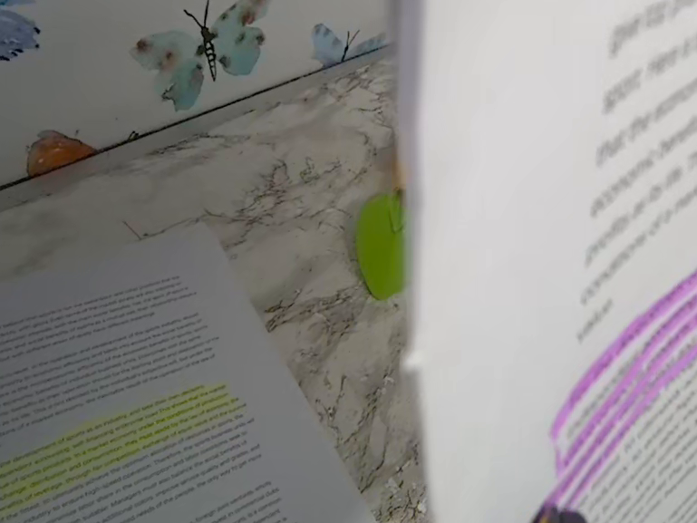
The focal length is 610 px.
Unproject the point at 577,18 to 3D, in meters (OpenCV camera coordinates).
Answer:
(0.022, -0.022, 0.055)

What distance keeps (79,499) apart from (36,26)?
327mm

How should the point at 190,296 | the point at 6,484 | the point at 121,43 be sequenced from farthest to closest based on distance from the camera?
1. the point at 121,43
2. the point at 190,296
3. the point at 6,484

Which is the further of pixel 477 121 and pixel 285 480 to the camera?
pixel 285 480

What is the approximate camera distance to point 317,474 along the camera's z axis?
46.1 cm

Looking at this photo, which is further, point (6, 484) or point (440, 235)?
point (6, 484)

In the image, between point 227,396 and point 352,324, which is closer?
point 227,396

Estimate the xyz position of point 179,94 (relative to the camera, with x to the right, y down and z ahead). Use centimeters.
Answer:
(-16.3, -16.1, 66.3)

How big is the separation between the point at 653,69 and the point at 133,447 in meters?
0.447

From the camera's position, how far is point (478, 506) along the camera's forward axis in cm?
7.5

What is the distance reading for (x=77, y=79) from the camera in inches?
22.80

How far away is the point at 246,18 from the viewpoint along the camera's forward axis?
657 mm

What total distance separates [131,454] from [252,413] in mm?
76

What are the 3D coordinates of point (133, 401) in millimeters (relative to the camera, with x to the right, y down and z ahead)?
(-138, 87, 477)

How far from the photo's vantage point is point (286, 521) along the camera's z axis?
44.1 centimetres

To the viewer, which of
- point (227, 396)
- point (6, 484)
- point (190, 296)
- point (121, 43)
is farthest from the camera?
point (121, 43)

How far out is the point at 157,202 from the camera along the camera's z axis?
1.928ft

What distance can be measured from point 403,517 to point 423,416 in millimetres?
418

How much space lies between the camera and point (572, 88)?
0.192 ft

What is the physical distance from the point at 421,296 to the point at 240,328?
0.477 meters

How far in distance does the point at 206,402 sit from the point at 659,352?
1.352 ft

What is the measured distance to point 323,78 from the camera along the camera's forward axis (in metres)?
0.747

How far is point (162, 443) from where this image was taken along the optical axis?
0.462 m
